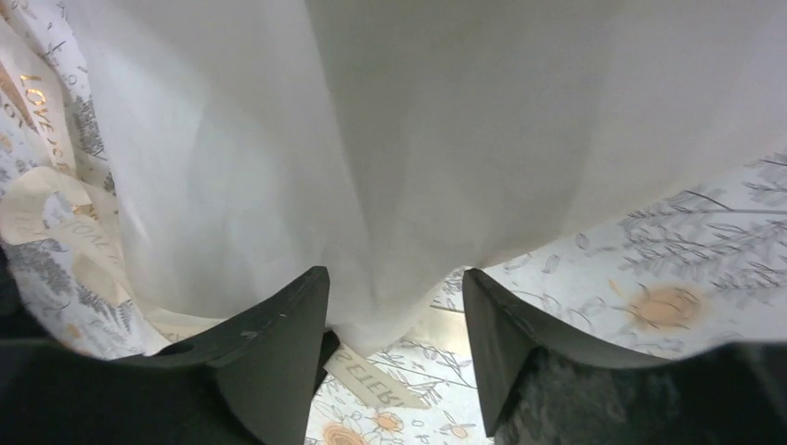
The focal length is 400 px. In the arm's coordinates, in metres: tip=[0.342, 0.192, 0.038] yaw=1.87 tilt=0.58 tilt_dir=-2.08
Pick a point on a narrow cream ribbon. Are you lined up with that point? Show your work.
Narrow cream ribbon: at (20, 64)
Where the gripper would land: (424, 241)
Offset right in the image ≈ -0.263 m
Offset up in the image ≈ 0.066 m
Image right, in the arm's axes = (cos(yaw), sin(yaw)) = (cos(1.87), sin(1.87)) = (-0.295, 0.956)
Image up, in the arm's axes = (-sin(yaw), cos(yaw)) = (-0.956, -0.295)
Move = offset right · image right + offset up · image up = -0.263 · (-0.295, 0.956) + 0.066 · (-0.956, -0.295) = (0.014, -0.271) m
Target = tip + move = (0.342, 0.192) + (0.014, -0.271) = (0.356, -0.079) m
Distance to move = √(0.014² + (-0.271)²) = 0.271 m
Lined up (within 0.02 m)? 0.271 ≥ 0.02, so no
